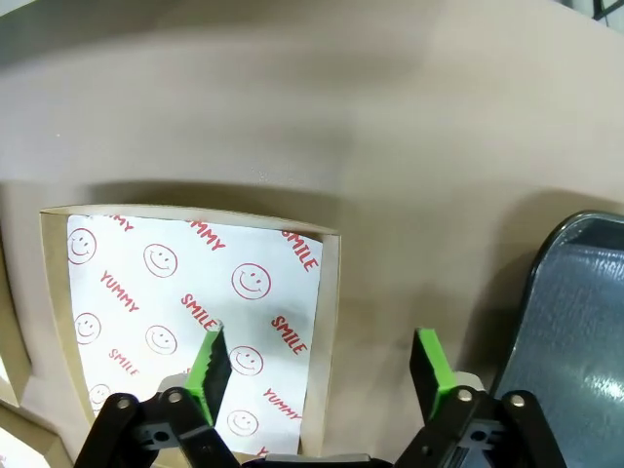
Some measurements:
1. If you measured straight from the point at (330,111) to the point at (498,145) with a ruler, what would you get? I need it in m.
~0.073 m
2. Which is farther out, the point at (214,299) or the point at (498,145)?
The point at (214,299)
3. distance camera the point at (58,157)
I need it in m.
~0.142 m
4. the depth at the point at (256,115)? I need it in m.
~0.135 m
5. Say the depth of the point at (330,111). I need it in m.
~0.133 m
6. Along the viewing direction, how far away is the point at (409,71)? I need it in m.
~0.127 m
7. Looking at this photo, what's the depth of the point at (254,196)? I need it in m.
~0.144 m
